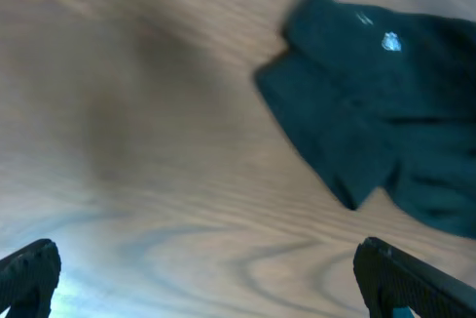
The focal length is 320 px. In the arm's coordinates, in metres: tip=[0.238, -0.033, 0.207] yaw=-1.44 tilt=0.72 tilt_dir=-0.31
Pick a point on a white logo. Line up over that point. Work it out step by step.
White logo: at (391, 44)
Spot straight below the gripper: (124, 216)
Gap right in the picture ≈ 0.334 m
Gap up in the picture ≈ 0.225 m
Picture right, in the arm's axes = (cos(yaw), sin(yaw)) = (cos(-1.44), sin(-1.44)) = (0.130, -0.991)
Picture up, in the arm's axes = (-sin(yaw), cos(yaw)) = (0.991, 0.130)
Move = gap right × picture right + gap up × picture up = 0.334 × (0.130, -0.991) + 0.225 × (0.991, 0.130) = (0.266, -0.302) m
Goal = tip + move = (0.238, -0.033) + (0.266, -0.302) = (0.504, -0.335) m
Length of the move = √(0.266² + (-0.302)²) = 0.402 m
Lined up before the move (within 0.02 m)? 0.402 ≥ 0.02, so no
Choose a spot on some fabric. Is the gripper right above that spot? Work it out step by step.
Fabric: at (388, 89)
Spot straight below the gripper: (124, 216)
Gap right in the picture ≈ 0.336 m
Gap up in the picture ≈ 0.167 m
Picture right, in the arm's axes = (cos(yaw), sin(yaw)) = (cos(-1.44), sin(-1.44)) = (0.130, -0.991)
Picture up, in the arm's axes = (-sin(yaw), cos(yaw)) = (0.991, 0.130)
Move = gap right × picture right + gap up × picture up = 0.336 × (0.130, -0.991) + 0.167 × (0.991, 0.130) = (0.209, -0.311) m
Goal = tip + move = (0.238, -0.033) + (0.209, -0.311) = (0.447, -0.344) m
Length of the move = √(0.209² + (-0.311)²) = 0.375 m
Lined up (within 0.02 m)? 0.375 ≥ 0.02, so no
